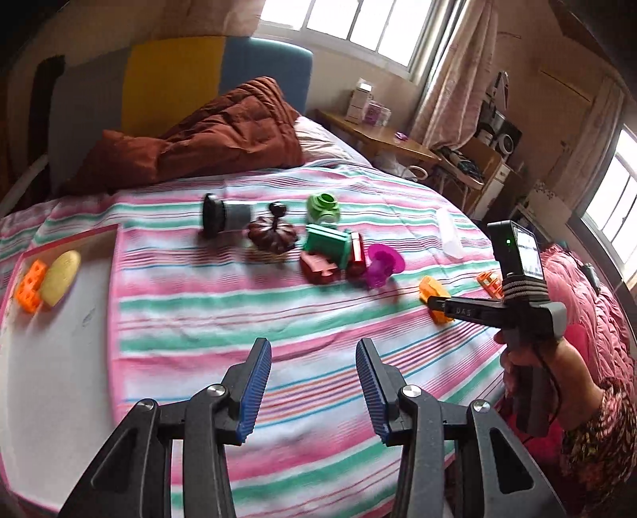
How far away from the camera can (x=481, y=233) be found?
57.2 cm

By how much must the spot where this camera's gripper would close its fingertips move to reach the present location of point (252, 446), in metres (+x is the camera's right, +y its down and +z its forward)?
(-0.044, 0.090, 0.015)

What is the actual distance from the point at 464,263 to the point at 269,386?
427 mm

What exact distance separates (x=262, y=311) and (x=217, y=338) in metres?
0.055

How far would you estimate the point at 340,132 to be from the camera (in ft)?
3.190

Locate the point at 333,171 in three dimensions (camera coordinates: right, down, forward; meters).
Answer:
(0.047, -0.241, 0.515)

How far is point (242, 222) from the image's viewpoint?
0.291 m

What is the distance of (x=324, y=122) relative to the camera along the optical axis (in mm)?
1052

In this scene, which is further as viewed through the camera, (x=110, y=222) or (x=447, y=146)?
(x=447, y=146)

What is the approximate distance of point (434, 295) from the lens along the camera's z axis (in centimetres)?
30.2

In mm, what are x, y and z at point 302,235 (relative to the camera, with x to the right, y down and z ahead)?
(-15, -61, 346)

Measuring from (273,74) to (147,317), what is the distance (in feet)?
3.162

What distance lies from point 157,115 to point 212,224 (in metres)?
0.755

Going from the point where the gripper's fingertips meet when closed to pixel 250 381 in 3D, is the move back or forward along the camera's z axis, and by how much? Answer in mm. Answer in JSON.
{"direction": "back", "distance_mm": 45}

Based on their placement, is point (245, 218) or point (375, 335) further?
point (245, 218)

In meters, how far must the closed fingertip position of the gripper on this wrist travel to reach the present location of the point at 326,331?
0.114

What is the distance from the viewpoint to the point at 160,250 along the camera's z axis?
0.251m

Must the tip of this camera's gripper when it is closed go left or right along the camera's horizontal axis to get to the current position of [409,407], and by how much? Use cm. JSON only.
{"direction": "right", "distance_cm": 3.2}

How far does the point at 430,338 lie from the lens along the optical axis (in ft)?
0.881

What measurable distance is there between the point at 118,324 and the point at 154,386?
0.231 feet

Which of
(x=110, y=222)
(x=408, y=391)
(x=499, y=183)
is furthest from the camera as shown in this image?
(x=499, y=183)

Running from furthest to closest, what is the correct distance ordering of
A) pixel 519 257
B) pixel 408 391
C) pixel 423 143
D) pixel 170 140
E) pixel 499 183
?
pixel 499 183 → pixel 423 143 → pixel 170 140 → pixel 519 257 → pixel 408 391

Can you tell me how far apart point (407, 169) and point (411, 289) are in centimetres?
89.3

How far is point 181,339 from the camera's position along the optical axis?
19.2 centimetres

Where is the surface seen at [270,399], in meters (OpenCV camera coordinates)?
(-0.034, 0.098, 0.179)

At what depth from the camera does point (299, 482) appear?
0.135 metres

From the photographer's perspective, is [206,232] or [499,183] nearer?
[206,232]
